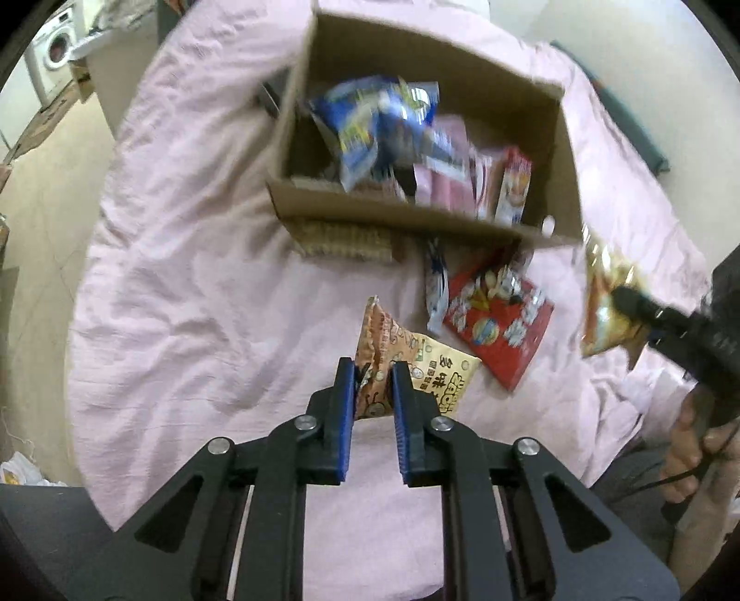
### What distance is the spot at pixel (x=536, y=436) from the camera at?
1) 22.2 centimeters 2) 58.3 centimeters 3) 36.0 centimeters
1

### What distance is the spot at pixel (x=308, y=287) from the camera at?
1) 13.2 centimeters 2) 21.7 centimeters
2

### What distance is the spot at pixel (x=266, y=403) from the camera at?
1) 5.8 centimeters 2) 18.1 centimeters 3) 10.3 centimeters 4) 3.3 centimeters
2

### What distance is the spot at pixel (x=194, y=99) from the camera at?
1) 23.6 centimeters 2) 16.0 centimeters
1

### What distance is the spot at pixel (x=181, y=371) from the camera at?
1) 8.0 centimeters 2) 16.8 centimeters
2

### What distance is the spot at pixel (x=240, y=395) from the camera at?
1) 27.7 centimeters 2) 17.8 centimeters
2

